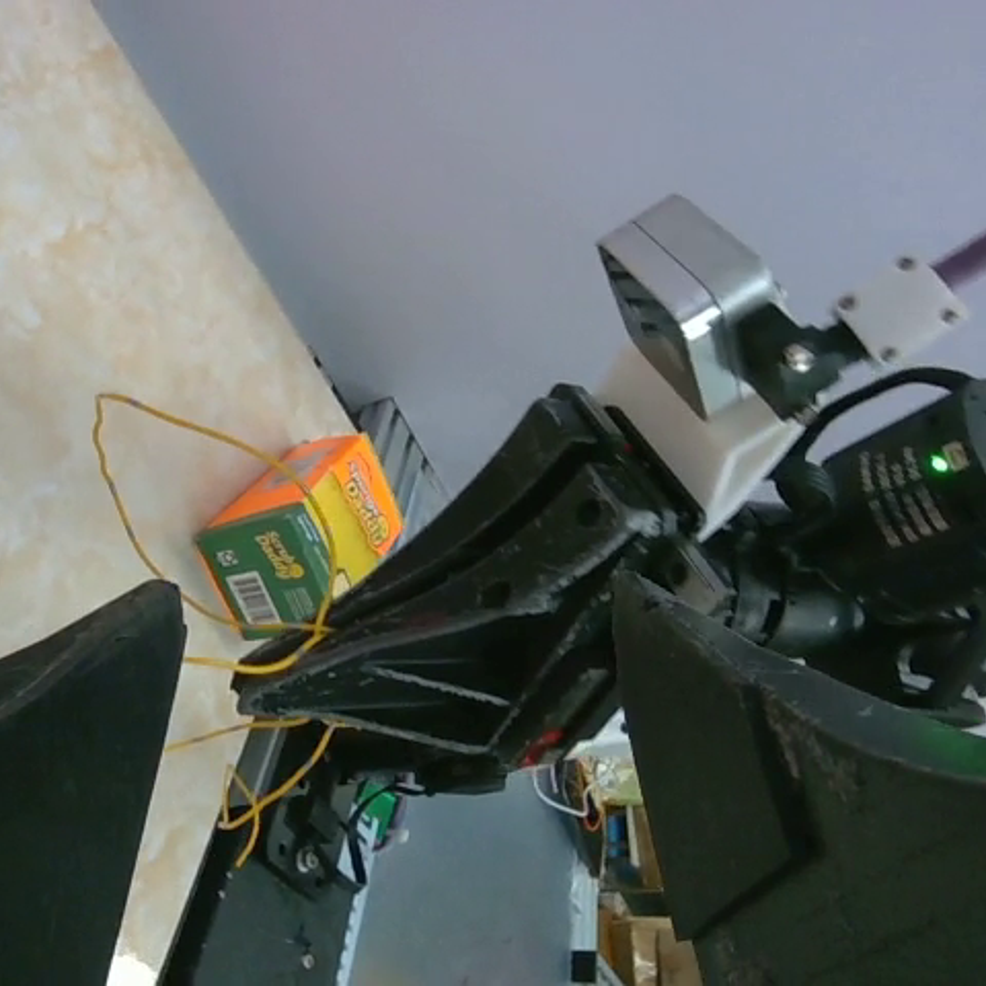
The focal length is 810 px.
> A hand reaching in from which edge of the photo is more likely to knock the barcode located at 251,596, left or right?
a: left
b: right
a: left
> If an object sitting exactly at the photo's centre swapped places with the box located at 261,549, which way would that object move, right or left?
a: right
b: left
b: left
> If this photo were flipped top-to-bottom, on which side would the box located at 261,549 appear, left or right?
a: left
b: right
a: left
